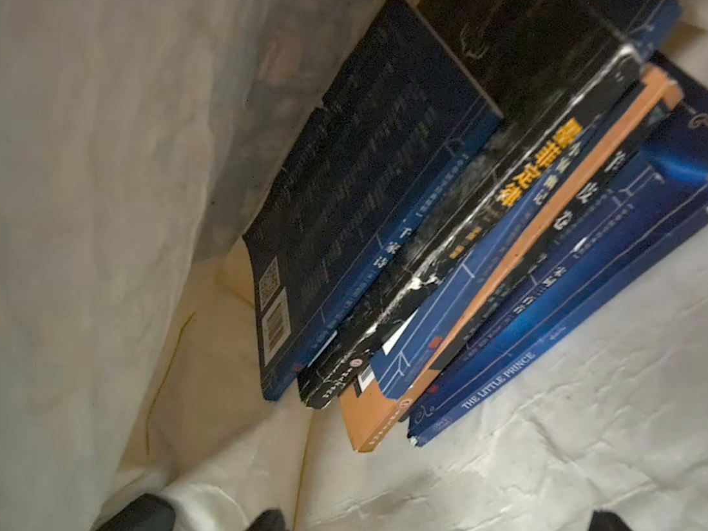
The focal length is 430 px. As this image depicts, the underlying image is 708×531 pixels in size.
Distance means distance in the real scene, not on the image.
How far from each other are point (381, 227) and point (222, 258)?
0.505ft

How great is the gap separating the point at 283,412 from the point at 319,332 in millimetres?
52

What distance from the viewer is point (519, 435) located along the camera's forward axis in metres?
0.176

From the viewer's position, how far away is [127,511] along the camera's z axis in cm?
16.7

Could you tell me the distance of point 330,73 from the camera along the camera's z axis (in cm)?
28.2

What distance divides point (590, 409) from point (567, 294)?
1.82 inches

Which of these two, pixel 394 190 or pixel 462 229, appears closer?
pixel 462 229

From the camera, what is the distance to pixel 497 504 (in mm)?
171

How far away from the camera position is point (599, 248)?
168 millimetres

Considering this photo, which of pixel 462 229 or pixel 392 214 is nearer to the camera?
pixel 462 229

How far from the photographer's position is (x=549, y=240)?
163 millimetres

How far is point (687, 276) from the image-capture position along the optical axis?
142 mm

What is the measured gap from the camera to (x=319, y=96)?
29.1 cm

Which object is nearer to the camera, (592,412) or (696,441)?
(696,441)

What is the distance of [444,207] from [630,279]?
0.265ft

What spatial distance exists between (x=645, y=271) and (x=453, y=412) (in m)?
0.106

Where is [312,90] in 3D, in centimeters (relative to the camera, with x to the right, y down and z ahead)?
(-2.3, -10.1, 28.5)

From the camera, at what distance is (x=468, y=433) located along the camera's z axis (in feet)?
0.645

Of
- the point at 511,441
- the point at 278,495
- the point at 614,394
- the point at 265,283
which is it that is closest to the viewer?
the point at 614,394

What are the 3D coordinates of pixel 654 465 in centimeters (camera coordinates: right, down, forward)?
(10.6, 6.6, 13.2)

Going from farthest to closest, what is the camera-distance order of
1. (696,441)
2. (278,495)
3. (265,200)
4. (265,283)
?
(265,200)
(265,283)
(278,495)
(696,441)

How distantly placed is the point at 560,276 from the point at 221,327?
0.214 m

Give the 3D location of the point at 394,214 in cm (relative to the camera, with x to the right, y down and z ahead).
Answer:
(1.9, -2.0, 18.8)
